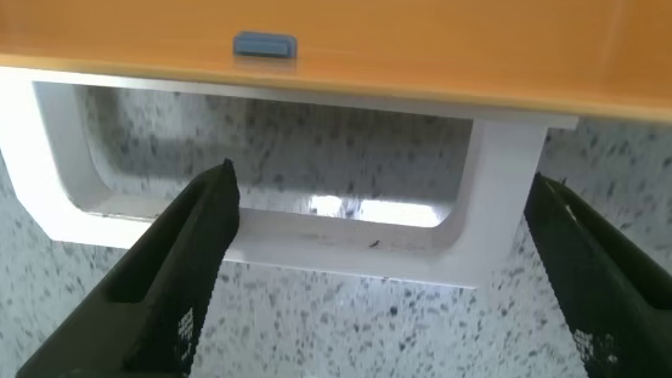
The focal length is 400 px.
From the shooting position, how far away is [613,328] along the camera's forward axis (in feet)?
0.250

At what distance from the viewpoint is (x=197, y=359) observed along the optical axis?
187 mm

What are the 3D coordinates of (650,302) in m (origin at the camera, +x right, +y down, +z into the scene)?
(0.063, 0.022, 0.075)

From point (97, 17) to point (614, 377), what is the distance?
0.169 m

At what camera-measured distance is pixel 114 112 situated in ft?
0.483

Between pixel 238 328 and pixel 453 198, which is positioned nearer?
pixel 453 198

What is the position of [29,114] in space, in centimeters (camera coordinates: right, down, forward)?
(-8.9, -2.1, 11.8)

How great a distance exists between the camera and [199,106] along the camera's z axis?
142 millimetres

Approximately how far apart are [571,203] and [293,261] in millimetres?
79

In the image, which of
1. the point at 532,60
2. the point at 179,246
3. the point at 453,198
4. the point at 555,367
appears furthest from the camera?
the point at 555,367

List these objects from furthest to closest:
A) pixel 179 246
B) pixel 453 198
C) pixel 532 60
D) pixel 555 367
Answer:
pixel 555 367 > pixel 453 198 > pixel 532 60 > pixel 179 246

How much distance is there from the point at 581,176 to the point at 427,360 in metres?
0.099

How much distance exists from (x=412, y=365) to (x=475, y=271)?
0.076m

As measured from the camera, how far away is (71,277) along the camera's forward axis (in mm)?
175

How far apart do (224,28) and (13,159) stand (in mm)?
75

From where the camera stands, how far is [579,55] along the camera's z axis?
0.385ft

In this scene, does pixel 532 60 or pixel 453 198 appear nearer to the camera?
pixel 532 60

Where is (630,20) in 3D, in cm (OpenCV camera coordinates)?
(8.6, -5.0, 11.3)

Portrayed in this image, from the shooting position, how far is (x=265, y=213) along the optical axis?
127mm

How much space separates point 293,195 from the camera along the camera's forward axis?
0.150m

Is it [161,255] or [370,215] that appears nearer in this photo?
[161,255]

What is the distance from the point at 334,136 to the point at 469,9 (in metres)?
0.058

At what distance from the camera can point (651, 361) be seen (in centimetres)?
6.6
